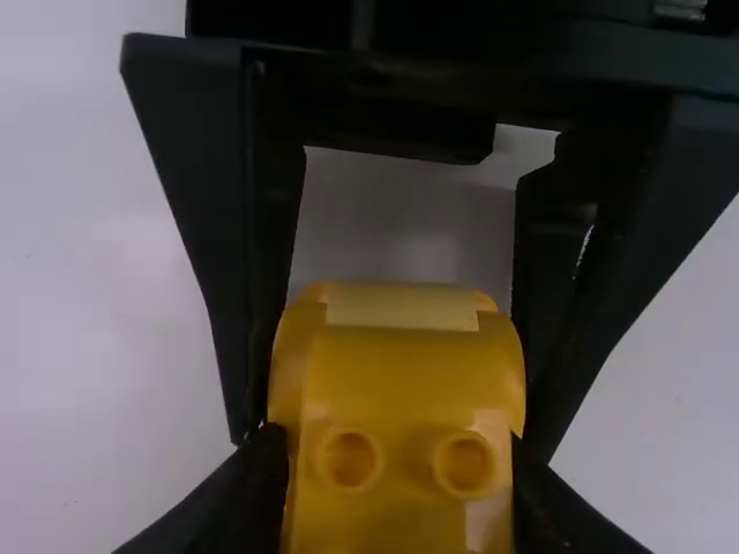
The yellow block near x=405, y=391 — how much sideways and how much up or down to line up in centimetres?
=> Right by 0.4 cm and up by 2.5 cm
